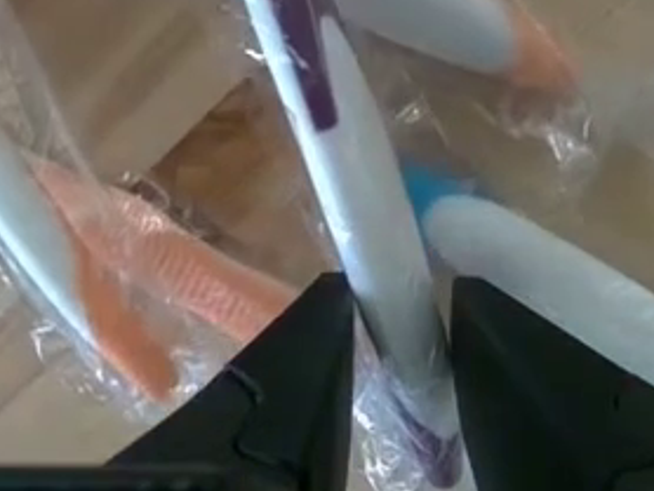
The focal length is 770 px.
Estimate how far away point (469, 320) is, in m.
0.088
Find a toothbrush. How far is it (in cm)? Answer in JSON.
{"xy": [363, 245], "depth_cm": 9.2}
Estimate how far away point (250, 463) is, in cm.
5.8
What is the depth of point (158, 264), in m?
0.112
